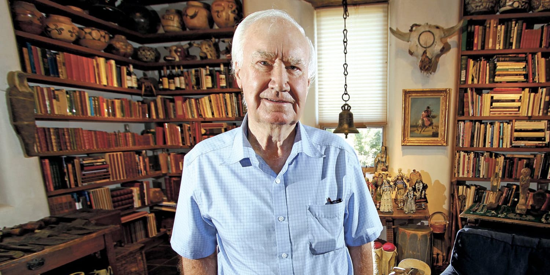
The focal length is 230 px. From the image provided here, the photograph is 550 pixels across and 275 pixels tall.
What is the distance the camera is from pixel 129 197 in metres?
2.87

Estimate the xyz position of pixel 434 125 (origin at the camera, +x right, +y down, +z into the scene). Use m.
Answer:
(1.85, -0.14, 2.69)

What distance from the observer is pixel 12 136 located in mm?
1974

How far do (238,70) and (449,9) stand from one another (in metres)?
2.92

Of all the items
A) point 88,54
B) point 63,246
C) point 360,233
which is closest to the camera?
point 360,233

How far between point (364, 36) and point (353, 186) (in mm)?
2730

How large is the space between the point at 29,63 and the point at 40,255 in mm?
1690

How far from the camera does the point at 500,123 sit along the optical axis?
2.51 meters

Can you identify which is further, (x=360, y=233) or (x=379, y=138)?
(x=379, y=138)

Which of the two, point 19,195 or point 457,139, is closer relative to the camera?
point 19,195

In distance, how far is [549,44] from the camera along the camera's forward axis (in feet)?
7.61

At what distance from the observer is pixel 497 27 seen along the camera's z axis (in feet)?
7.86

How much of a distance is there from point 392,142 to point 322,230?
8.29 ft

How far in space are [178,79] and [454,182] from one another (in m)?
3.61

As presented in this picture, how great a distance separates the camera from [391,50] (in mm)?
2859

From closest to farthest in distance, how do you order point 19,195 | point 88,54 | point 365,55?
point 19,195
point 88,54
point 365,55

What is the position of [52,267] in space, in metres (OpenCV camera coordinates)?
(-1.50, 0.88, 1.57)

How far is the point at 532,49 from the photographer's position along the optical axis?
7.69 feet

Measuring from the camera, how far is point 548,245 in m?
1.55

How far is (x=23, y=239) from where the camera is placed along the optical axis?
1584mm

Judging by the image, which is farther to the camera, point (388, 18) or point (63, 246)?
point (388, 18)

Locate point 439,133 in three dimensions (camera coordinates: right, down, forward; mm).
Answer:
(1903, -45, 2684)

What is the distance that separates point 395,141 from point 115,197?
344cm
